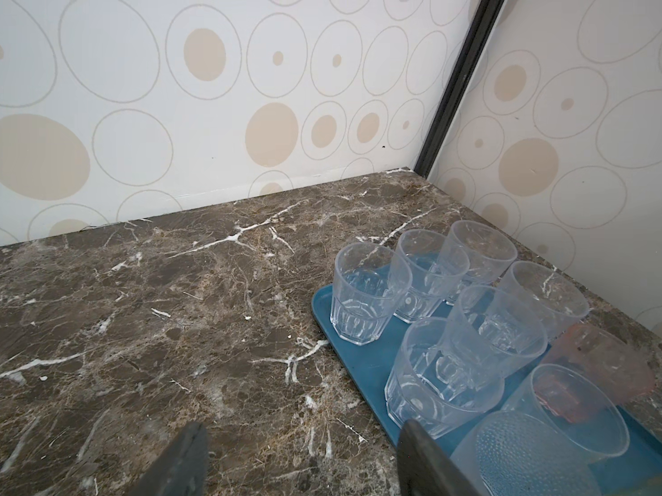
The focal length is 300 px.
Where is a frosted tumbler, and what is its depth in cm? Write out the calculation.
Location: (371, 271)
Edges: (336, 330), (387, 248)
Size in pixels = sqrt((387 - 336)**2 + (330 - 248)**2) = 97 px
Actual size ~ 11.0 cm
Distance = focal length * actual size / size in pixels = 300 * 11.0 / 97 = 34.0 cm
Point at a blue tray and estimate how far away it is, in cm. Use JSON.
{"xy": [367, 360], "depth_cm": 35.1}
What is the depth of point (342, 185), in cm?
64.8
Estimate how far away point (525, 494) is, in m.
0.190
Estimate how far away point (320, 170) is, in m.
0.642
